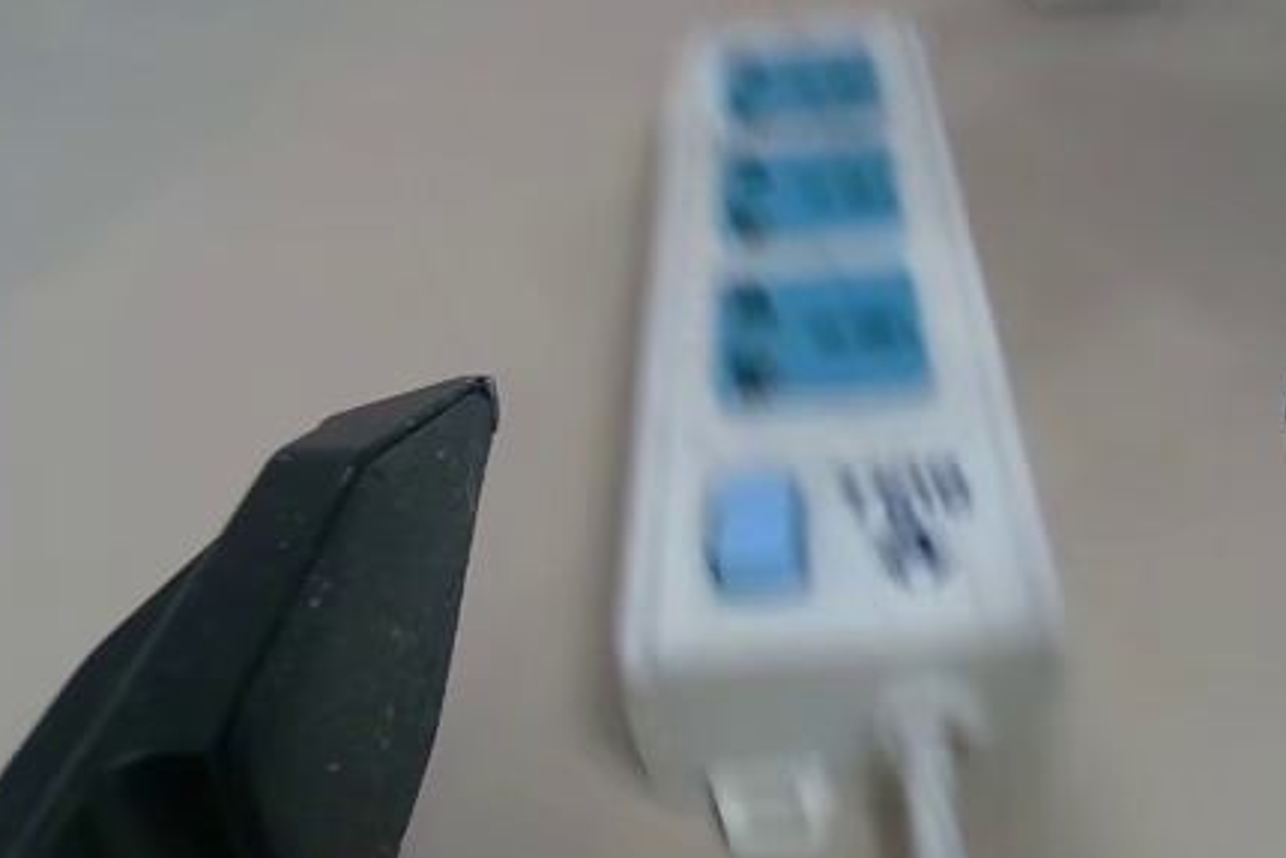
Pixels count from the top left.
Scanned at equal distance, which of the blue switch or the power strip would fill fewer pixels of a time-of-flight sensor's image?
The blue switch.
If the camera had to face the power strip squarely, which way would it rotate, right or left?
Right.
Could the robot's hand less easily wrap fully around the power strip than around the blue switch?
Yes.
